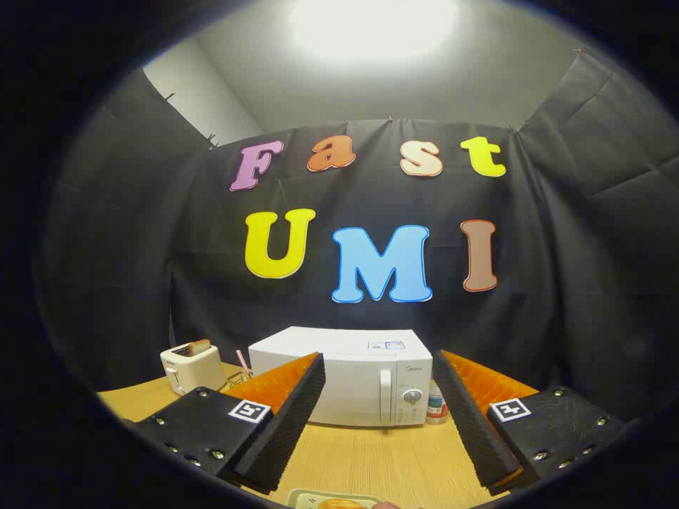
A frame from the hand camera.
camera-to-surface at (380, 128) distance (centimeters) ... 92.8
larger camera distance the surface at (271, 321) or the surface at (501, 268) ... surface at (271, 321)
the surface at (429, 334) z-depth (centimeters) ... 69.4
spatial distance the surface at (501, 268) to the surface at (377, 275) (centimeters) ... 45.1
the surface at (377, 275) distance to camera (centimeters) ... 76.9
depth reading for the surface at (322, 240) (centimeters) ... 85.2
